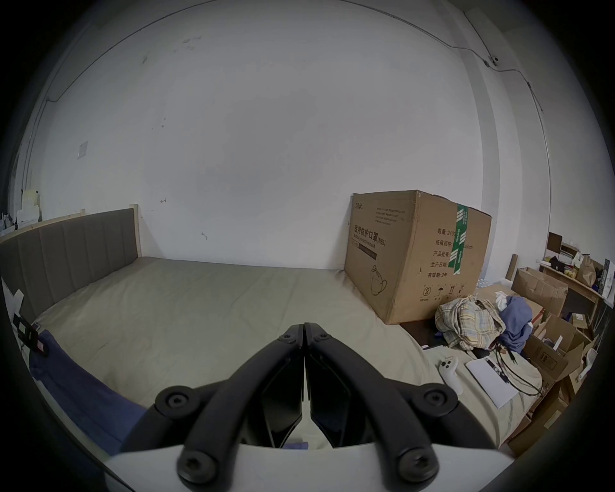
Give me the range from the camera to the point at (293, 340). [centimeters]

The point at (293, 340) sits about 8.4 centimeters away.

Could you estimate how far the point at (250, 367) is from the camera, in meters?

Roughly 0.062 meters from the viewpoint.

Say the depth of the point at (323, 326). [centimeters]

The camera is 60.9 centimeters from the point at (323, 326).

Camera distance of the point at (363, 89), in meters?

Roughly 0.943 meters from the viewpoint.

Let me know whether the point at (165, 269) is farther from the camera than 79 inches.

no

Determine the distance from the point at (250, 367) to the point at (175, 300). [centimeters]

It comes to 77.6 centimeters.

